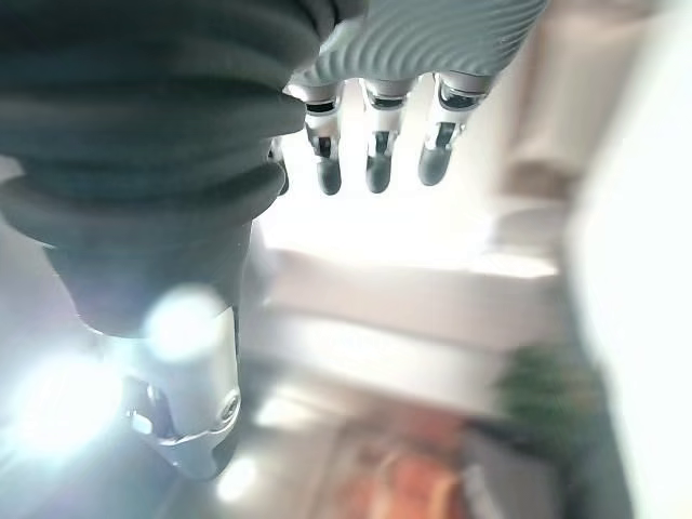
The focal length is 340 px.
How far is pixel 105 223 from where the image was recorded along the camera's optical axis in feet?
0.167

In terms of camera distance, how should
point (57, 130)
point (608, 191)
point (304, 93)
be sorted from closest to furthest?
1. point (57, 130)
2. point (304, 93)
3. point (608, 191)

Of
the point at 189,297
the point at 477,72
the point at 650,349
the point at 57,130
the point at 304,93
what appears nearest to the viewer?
the point at 57,130

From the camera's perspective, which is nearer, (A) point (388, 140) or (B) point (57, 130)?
(B) point (57, 130)

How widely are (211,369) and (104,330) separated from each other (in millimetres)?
22

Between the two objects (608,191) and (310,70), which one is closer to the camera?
(310,70)

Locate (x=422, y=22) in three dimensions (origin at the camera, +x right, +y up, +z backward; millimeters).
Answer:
(20, 54, -72)

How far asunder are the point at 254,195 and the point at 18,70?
0.033 meters

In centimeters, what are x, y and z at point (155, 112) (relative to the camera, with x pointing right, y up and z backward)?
(-2.3, 2.2, -4.5)

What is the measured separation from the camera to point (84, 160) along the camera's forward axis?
0.046 m

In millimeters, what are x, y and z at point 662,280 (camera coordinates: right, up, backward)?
(676, -6, -689)

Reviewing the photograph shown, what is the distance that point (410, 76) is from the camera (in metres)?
0.087

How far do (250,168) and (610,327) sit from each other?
1.116 metres

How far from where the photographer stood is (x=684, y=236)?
0.634m

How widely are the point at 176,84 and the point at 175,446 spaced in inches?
3.24

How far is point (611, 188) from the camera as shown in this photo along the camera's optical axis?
0.956 metres

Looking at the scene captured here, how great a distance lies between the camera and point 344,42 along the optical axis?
73 millimetres

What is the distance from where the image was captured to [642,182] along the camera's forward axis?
2.609 ft

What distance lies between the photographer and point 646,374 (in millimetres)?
708

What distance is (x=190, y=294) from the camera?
0.063 meters

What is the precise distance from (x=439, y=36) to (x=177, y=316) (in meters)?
0.079

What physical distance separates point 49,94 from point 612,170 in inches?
49.68

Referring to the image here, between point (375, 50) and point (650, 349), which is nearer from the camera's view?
point (375, 50)
